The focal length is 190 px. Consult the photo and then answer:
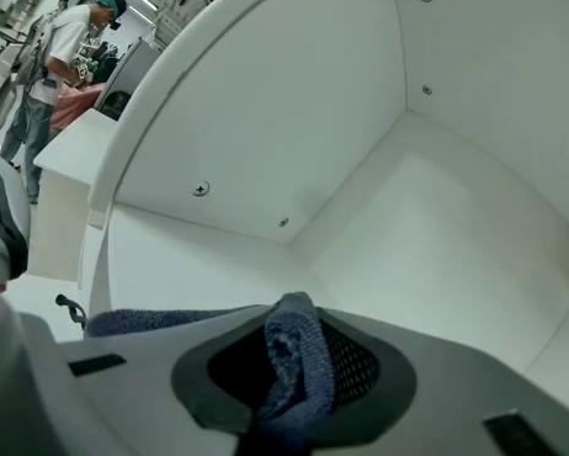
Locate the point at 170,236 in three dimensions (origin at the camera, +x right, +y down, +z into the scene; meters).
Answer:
(-0.088, 0.007, 0.134)

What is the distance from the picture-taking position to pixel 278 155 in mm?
168

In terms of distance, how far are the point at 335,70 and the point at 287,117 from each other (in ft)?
0.210

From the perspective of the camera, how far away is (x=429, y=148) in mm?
208

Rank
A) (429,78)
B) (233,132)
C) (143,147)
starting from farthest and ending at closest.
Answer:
(429,78)
(233,132)
(143,147)

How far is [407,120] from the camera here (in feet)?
0.755

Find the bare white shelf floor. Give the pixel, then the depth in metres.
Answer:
(439, 227), 0.192 metres

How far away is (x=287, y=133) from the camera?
0.510 feet

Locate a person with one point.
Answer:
[49,54]

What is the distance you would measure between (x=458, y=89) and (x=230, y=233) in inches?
12.47

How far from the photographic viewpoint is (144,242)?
112 mm

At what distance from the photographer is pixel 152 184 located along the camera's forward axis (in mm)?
117

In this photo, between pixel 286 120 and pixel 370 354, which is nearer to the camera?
pixel 370 354

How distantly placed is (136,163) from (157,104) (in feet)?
0.131

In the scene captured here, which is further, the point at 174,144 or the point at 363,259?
the point at 363,259

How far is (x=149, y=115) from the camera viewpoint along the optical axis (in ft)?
0.287

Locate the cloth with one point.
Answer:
(297, 364)

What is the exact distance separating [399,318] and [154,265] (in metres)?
0.263

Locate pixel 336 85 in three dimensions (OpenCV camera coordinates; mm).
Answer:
(47, -134, 143)

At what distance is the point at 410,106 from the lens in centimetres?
22.1
